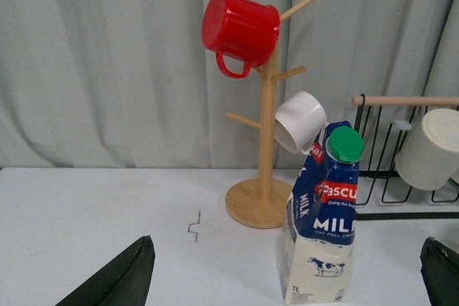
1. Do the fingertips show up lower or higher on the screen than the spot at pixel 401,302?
higher
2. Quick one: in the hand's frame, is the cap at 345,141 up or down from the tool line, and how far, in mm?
down by 50
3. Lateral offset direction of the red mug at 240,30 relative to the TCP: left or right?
left
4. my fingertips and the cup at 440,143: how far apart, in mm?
391
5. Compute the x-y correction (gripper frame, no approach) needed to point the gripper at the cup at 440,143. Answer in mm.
right by 231 and down by 106
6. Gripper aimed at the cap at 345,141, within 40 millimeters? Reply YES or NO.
NO
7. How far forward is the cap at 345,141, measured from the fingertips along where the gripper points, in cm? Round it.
18
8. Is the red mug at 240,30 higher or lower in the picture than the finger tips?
higher
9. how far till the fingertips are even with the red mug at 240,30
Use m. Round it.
0.30
